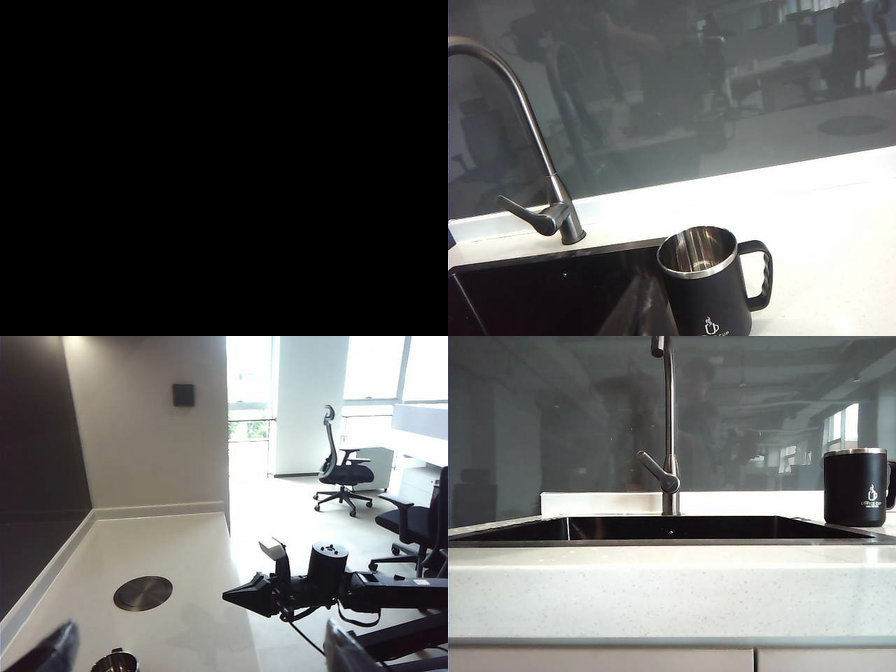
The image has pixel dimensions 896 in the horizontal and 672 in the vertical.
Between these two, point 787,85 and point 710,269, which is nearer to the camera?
point 710,269

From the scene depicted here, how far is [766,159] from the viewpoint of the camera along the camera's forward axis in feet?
2.077

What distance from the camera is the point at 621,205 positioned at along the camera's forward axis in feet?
2.227

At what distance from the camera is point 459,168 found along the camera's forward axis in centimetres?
69.4

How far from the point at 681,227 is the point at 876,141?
40.0cm

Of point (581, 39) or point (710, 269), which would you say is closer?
point (710, 269)

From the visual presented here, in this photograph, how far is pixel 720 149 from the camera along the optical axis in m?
0.635

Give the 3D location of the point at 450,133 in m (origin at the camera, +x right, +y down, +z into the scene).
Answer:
(-0.470, -0.070, 0.667)

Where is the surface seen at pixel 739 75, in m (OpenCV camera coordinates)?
(0.116, -0.168, 0.583)

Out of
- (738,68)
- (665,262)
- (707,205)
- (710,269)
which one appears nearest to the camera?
(710,269)

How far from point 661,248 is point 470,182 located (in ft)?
1.881

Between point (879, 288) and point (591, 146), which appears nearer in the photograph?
point (879, 288)

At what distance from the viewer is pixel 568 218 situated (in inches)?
24.62

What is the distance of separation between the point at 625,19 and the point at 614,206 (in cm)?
36.9

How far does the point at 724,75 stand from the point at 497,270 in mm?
547

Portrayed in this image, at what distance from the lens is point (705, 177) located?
0.654 meters

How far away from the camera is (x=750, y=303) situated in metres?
0.348

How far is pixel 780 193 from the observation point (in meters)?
0.628

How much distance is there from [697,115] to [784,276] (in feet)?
1.083

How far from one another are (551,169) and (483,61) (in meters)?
0.210

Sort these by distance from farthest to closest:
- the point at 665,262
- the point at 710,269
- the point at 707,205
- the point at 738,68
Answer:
1. the point at 707,205
2. the point at 738,68
3. the point at 665,262
4. the point at 710,269

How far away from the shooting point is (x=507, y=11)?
58.3 centimetres

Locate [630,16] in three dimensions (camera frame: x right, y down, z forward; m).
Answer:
(-0.081, -0.266, 0.568)
